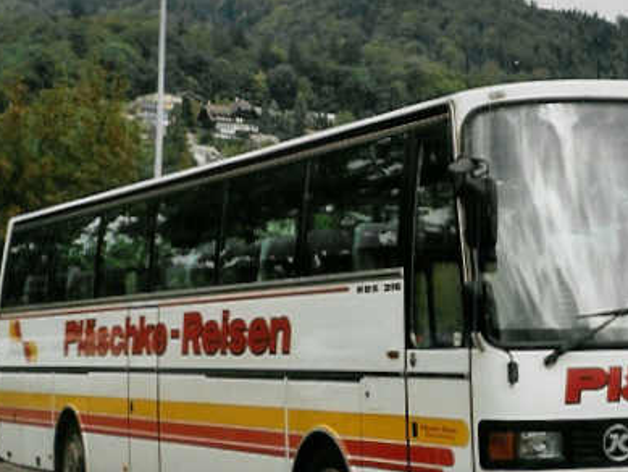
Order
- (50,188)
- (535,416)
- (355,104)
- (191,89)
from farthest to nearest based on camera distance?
(50,188) → (191,89) → (355,104) → (535,416)

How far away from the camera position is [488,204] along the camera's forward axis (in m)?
8.53

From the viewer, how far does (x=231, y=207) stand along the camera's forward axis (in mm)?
12465

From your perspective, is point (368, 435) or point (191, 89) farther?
point (191, 89)

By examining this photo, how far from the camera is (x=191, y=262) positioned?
13.2 meters

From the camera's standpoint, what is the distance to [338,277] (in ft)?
34.6

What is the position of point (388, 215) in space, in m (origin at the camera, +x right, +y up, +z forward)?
(0.49, 0.13, 9.98)

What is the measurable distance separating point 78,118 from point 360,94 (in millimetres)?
19465

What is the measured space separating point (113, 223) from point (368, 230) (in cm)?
541

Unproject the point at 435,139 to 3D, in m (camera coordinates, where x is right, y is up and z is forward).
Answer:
(0.77, 0.61, 9.55)

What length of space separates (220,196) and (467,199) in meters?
4.39

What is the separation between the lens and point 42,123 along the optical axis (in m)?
37.6

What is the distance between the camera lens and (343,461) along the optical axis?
10.5 m

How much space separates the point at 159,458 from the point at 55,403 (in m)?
2.95

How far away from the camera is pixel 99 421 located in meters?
15.2

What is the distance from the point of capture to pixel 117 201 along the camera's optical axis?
15203 millimetres

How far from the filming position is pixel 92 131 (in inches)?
1452

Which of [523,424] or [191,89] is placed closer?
[523,424]

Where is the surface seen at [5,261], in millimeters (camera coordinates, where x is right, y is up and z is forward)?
(-3758, -307, 18648)

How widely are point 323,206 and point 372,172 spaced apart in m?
0.67

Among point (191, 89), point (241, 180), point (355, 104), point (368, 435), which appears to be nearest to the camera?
point (368, 435)

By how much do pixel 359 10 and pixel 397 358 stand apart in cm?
1039
